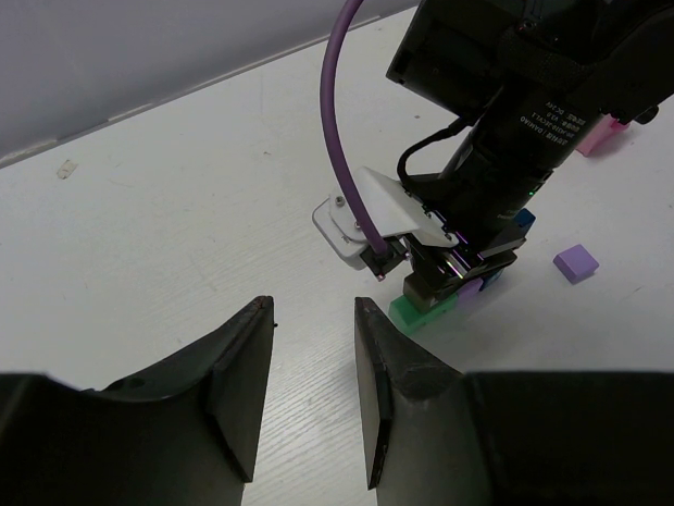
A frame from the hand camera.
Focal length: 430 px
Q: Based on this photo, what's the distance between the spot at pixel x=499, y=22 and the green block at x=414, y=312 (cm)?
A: 26
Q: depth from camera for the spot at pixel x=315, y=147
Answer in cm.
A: 55
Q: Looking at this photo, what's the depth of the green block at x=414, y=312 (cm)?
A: 40
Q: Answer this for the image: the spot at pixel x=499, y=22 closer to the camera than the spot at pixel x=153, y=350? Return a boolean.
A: True
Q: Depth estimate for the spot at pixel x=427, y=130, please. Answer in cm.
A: 56
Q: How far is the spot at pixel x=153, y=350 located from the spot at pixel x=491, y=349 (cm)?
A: 33
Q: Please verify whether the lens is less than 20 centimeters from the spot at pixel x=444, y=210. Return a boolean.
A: False
